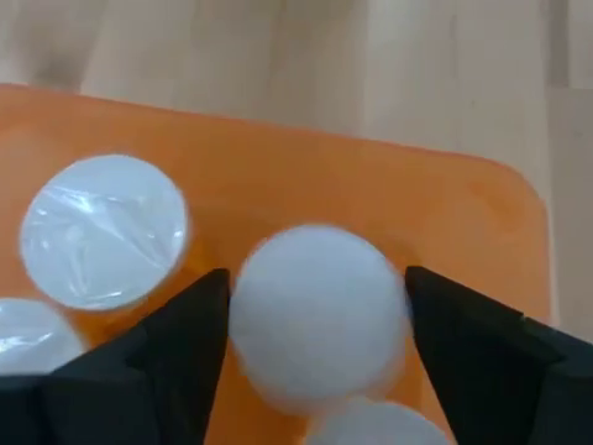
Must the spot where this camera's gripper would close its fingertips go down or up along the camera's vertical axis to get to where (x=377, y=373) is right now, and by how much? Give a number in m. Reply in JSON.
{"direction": "down", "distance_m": 0.019}

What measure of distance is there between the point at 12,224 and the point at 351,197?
0.509 feet

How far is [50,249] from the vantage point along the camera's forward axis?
4.11 inches

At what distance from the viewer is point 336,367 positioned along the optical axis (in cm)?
9.9

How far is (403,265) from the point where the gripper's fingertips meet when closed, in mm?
83

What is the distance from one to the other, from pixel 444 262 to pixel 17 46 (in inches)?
9.72

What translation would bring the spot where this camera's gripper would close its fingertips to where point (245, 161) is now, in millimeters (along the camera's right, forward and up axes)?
(-32, 83, 48)

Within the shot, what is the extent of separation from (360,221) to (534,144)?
0.10 m

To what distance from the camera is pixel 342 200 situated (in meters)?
0.19

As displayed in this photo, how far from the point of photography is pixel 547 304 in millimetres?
182

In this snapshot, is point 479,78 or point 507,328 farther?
point 479,78

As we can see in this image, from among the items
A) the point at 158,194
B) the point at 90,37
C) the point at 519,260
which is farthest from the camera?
the point at 90,37

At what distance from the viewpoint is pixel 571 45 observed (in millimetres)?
230

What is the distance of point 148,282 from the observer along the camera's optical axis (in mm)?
103

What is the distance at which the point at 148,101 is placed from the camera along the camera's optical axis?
203mm

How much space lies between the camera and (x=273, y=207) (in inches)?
7.32

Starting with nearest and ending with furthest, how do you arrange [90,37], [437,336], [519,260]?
[437,336] < [519,260] < [90,37]

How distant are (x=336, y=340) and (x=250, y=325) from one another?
22mm

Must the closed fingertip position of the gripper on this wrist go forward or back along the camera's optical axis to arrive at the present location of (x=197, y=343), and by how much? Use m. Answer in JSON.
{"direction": "back", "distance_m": 0.032}

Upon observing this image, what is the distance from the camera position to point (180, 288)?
0.11m

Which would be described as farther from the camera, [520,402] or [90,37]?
[90,37]

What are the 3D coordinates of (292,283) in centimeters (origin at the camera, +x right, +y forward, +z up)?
(-0.1, 10.4, -1.6)

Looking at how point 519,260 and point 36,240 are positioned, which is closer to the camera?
point 36,240

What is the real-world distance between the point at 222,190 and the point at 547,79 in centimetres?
18.7

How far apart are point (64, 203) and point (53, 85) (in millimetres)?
131

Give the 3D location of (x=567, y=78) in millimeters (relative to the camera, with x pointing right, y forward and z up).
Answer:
(149, 223, 79)

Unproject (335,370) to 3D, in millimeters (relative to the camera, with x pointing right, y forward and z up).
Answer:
(10, 99, -37)
